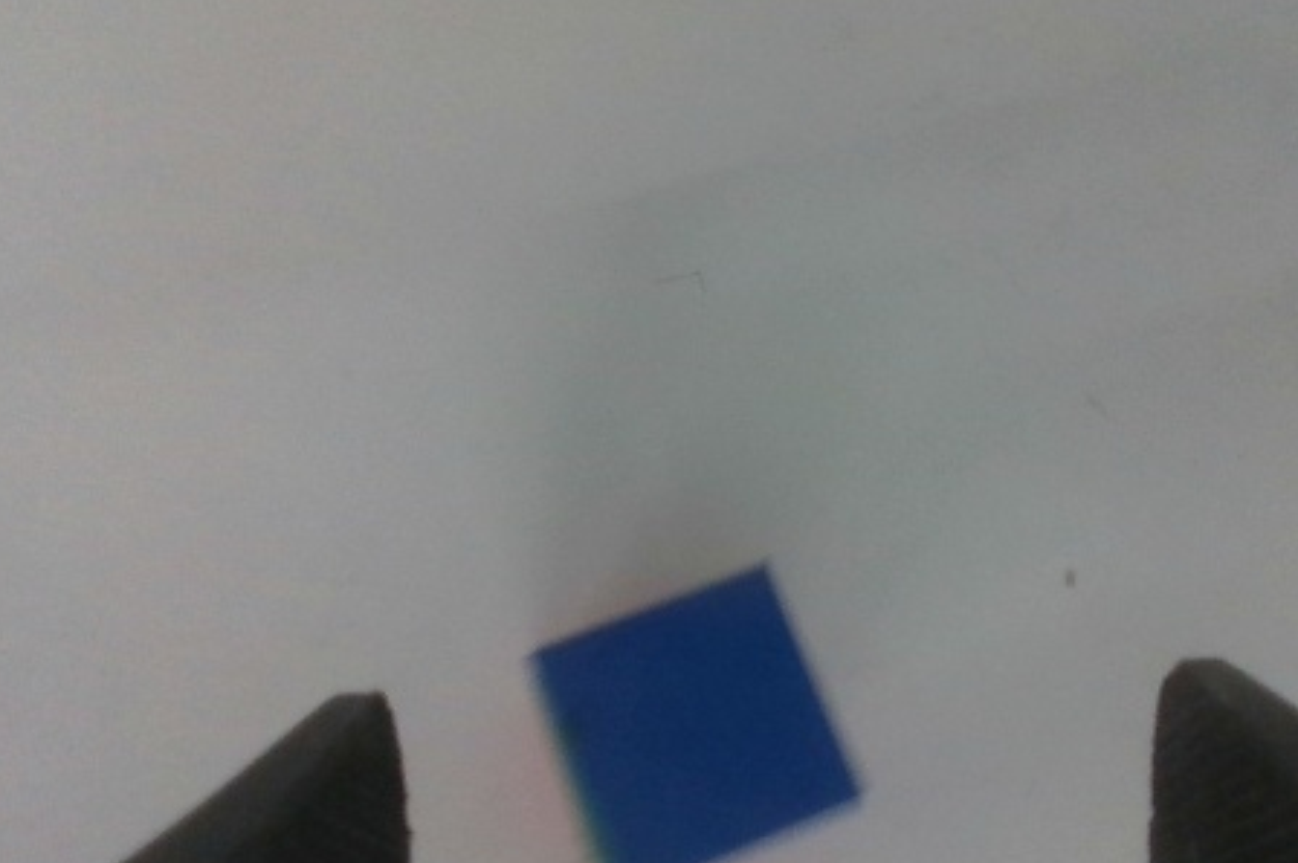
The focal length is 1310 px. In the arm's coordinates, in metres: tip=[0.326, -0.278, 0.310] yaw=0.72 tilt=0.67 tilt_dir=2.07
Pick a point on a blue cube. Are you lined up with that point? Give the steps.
Blue cube: at (693, 725)
Going straight down, the gripper lands at: (656, 816)
Error right in the picture ≈ 0.007 m
Error up in the picture ≈ 0.017 m
Picture right, in the arm's axes = (cos(yaw), sin(yaw)) = (cos(0.72), sin(0.72)) = (0.752, 0.659)
Picture up, in the arm's axes = (-sin(yaw), cos(yaw)) = (-0.659, 0.752)
Move = error right · picture right + error up · picture up = 0.007 · (0.752, 0.659) + 0.017 · (-0.659, 0.752) = (-0.006, 0.017) m
New position = tip + move = (0.326, -0.278) + (-0.006, 0.017) = (0.320, -0.261) m
Distance to move = √((-0.006)² + 0.017²) = 0.018 m
Lined up (within 0.02 m)? 0.018 < 0.02, so yes
